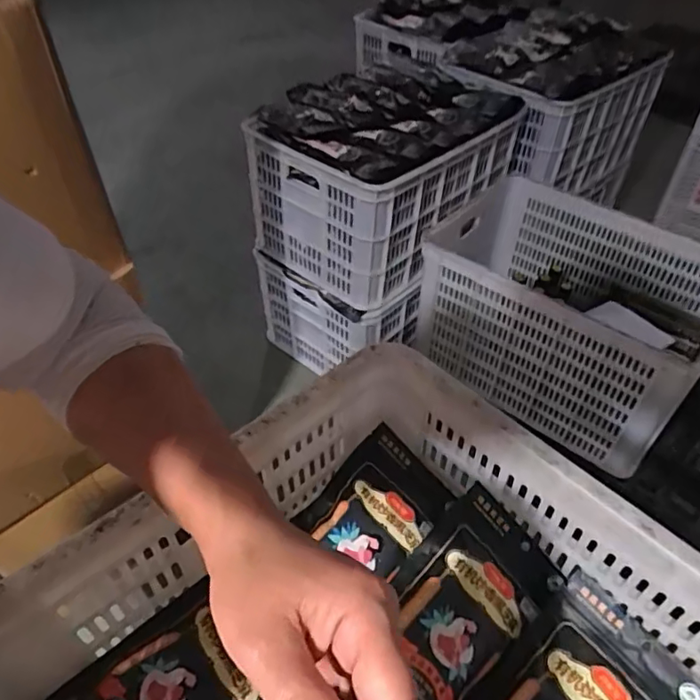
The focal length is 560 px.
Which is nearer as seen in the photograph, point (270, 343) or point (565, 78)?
point (565, 78)

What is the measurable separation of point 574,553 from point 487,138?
103.0 cm

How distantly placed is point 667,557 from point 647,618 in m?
0.081

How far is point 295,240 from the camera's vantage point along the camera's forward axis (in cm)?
129.6

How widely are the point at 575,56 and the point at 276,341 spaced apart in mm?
1164

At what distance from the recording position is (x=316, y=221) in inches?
47.20

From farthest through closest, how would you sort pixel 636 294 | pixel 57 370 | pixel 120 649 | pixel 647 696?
pixel 636 294, pixel 120 649, pixel 647 696, pixel 57 370

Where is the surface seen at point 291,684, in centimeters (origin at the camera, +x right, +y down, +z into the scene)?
(-2.0, 11.6, 19.5)

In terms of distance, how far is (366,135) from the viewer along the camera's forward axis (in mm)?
1106

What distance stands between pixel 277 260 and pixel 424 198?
40.0 centimetres

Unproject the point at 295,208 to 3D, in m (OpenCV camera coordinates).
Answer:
(-0.119, -0.309, 1.211)

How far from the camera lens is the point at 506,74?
1388mm

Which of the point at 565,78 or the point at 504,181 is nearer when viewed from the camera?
the point at 565,78

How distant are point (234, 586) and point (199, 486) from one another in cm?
5.6

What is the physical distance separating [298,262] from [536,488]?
979mm

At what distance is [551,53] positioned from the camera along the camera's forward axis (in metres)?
1.459

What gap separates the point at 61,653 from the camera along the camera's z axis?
0.418 metres

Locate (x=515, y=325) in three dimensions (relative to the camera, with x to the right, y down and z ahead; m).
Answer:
(0.349, -0.051, 1.176)

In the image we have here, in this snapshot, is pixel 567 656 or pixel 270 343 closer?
pixel 567 656

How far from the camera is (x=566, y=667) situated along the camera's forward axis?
0.433 m

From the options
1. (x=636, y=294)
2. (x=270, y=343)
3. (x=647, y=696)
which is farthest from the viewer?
(x=270, y=343)

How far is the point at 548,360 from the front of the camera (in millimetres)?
1180

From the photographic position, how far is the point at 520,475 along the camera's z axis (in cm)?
46.5
